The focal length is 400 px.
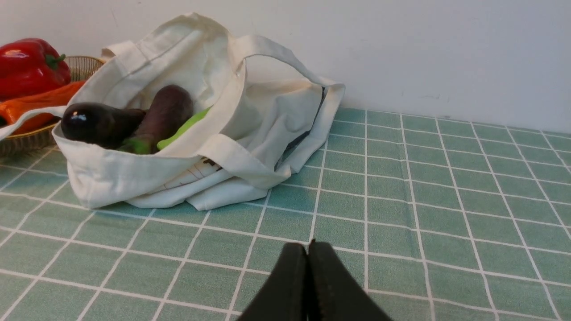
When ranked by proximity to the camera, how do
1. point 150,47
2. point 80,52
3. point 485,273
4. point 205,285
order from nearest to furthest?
point 485,273 → point 205,285 → point 150,47 → point 80,52

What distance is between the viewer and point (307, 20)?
0.505 metres

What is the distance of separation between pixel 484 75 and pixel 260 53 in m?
0.311

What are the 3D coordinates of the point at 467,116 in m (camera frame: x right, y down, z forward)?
(0.254, -0.068, 0.566)

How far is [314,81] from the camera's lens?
1.533ft

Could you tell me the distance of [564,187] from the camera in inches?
18.17

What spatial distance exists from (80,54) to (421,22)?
460 millimetres

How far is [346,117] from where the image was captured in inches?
21.43

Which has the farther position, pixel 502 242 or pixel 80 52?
pixel 80 52

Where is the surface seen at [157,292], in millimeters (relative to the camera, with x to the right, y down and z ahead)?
(-94, 94, 297)

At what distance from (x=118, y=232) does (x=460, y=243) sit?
30.1 cm

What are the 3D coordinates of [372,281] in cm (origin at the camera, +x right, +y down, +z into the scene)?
(7.0, 9.4, 32.5)

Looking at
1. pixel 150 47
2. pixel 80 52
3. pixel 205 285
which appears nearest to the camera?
pixel 205 285

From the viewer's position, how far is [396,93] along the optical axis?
555 mm

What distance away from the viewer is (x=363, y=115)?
55.4cm

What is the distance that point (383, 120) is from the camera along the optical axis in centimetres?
55.0

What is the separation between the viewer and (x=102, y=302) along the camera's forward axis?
287 mm

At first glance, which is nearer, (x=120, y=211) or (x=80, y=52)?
(x=120, y=211)

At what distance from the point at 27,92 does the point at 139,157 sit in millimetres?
206

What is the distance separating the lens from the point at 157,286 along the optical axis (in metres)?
0.302

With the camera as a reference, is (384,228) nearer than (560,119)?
Yes

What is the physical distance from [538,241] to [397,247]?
0.467ft

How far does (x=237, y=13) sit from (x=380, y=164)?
0.848ft
